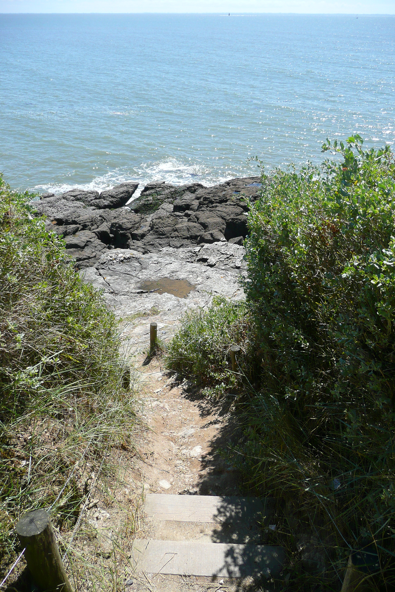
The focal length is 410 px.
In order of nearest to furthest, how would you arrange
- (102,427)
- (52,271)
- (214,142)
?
1. (102,427)
2. (52,271)
3. (214,142)

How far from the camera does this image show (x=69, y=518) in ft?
9.57

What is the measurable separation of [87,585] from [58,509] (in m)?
0.51

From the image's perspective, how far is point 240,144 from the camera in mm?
25812

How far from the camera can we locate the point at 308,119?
3080 centimetres

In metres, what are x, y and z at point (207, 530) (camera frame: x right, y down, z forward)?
(0.08, 1.83, 3.18)

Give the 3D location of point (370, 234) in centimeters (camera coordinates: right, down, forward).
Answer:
(105, -37, 247)

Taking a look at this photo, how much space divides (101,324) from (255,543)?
2.62 meters

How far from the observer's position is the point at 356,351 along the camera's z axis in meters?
2.31

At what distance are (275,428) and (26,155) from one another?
24937mm

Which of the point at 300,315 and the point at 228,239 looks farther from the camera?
the point at 228,239

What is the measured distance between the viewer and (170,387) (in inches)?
229

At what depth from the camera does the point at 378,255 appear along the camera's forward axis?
222 cm

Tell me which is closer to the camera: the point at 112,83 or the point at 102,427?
the point at 102,427

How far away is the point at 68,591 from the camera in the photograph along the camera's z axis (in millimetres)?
2383

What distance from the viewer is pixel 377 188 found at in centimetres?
254

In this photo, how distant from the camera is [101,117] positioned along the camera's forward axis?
3209 centimetres

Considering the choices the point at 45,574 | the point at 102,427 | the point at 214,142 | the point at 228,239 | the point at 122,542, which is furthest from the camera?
the point at 214,142

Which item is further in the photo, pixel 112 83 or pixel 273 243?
pixel 112 83

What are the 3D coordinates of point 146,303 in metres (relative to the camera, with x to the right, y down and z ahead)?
(-1.18, 0.17, 9.34)

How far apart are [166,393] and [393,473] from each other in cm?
379

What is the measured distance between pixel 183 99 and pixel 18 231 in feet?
124

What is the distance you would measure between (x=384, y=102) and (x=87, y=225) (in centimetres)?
3230
